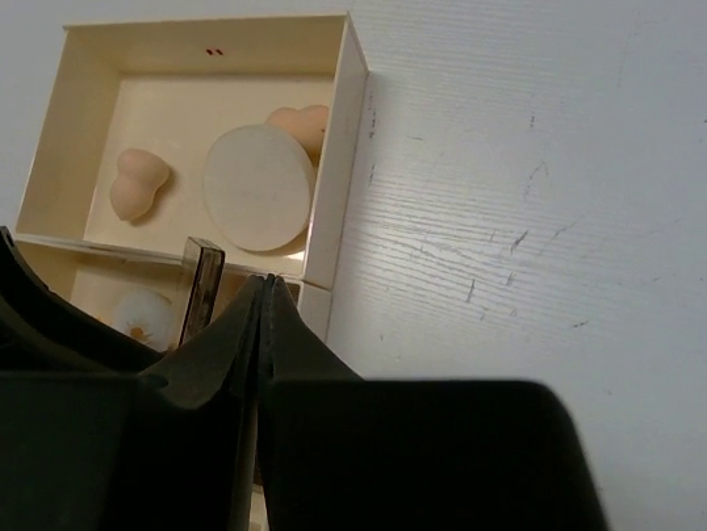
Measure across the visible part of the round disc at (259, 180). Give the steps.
True size ≈ 8.5 cm
Endpoints: (259, 125), (259, 250)
Size in pixels = 250 − 125 = 125 px
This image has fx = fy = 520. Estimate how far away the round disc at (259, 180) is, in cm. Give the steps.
Distance = focal length × true size / size in pixels = 520 × 8.5 / 125 = 35.4 cm
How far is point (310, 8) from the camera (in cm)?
40.4
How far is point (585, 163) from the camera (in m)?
0.318
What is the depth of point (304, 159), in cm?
33.4
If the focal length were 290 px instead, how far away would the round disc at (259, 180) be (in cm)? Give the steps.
Distance = focal length × true size / size in pixels = 290 × 8.5 / 125 = 19.7 cm
